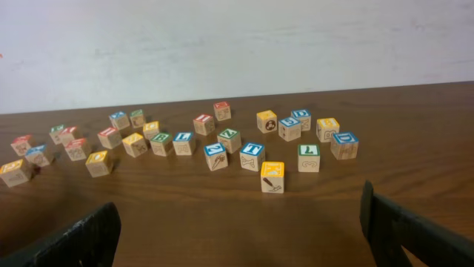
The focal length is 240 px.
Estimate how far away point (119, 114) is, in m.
0.54
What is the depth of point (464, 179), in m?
0.31
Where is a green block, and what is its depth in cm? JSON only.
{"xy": [161, 136], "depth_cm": 42.9}
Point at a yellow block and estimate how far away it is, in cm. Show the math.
Pixel: (272, 167)
Endpoints: (261, 169), (284, 169)
Apparent span = 284 - 261 = 23 px
True span ≈ 2.9 cm
Depth = focal length * true span / apparent span = 240 * 2.9 / 23 = 30.3 cm
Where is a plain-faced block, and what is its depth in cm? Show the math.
Pixel: (344, 142)
Endpoints: (344, 132), (344, 159)
Apparent span = 159 - 132 = 27 px
True span ≈ 4.1 cm
Depth = focal length * true span / apparent span = 240 * 4.1 / 27 = 36.4 cm
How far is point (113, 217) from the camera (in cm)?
9.1
